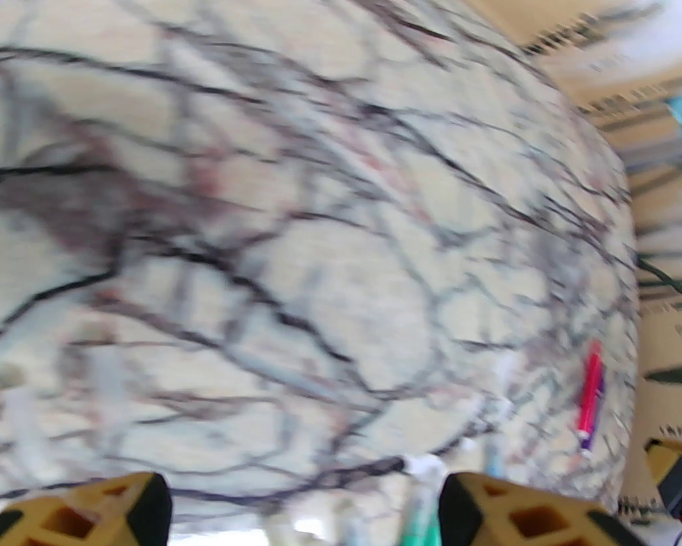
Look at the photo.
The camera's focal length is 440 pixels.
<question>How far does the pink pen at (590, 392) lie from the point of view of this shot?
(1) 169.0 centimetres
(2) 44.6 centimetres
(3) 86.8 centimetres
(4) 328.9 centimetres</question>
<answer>2</answer>
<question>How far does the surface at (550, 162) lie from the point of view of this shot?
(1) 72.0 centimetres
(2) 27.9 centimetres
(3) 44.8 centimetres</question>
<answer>3</answer>
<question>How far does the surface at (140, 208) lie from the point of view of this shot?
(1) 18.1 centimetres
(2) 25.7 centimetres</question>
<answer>1</answer>
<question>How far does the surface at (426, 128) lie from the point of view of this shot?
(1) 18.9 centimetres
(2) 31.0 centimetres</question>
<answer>2</answer>
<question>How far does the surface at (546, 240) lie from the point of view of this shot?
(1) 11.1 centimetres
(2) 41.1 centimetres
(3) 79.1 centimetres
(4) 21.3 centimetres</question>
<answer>2</answer>
